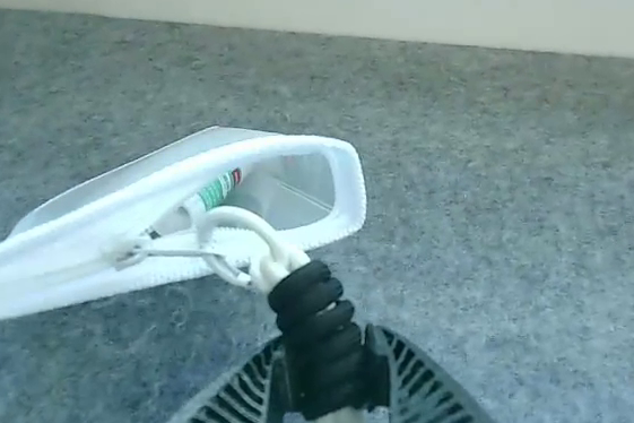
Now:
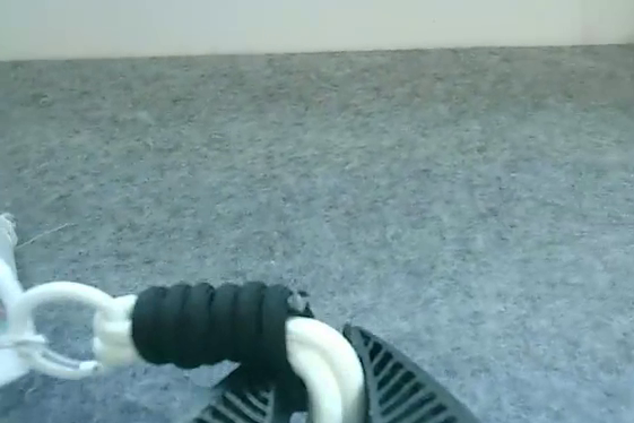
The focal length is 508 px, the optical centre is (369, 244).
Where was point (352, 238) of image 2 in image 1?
[469, 234]
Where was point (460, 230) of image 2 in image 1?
[577, 243]
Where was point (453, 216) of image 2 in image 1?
[571, 229]
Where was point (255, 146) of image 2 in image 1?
[383, 132]
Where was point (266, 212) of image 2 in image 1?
[389, 197]
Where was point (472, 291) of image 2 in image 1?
[584, 306]
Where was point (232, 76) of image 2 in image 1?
[365, 60]
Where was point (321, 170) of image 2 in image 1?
[443, 164]
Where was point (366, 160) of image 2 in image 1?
[488, 159]
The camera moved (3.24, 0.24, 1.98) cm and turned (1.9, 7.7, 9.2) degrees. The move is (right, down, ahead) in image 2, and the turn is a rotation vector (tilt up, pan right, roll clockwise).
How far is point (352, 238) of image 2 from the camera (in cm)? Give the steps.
Match in image 1: (469, 234)
Lens distortion: small
With the camera's turn undone = (469, 234) rotated by (-1.9, -7.7, -9.2) degrees = (398, 241)
Parallax in x = 398 - 352 = 46 px
Pixels from centre = 398 - 369 = 29 px
Depth = (focal length × move right - pixels from centre × move ahead) / parallax = (508 × 3.24 - 29 × 1.98) / 46 = (1645.92 - 57.42) / 46 = 1588.5 / 46 = 34.5 cm
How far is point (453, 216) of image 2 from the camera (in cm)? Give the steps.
Match in image 1: (571, 229)
Lens distortion: small
With the camera's turn undone = (571, 229) rotated by (-1.9, -7.7, -9.2) degrees = (492, 221)
Parallax in x = 492 - 453 = 39 px
Pixels from centre = 492 - 369 = 123 px
Depth = (focal length × move right - pixels from centre × move ahead) / parallax = (508 × 3.24 - 123 × 1.98) / 39 = (1645.92 - 243.54) / 39 = 1402.38 / 39 = 36.0 cm
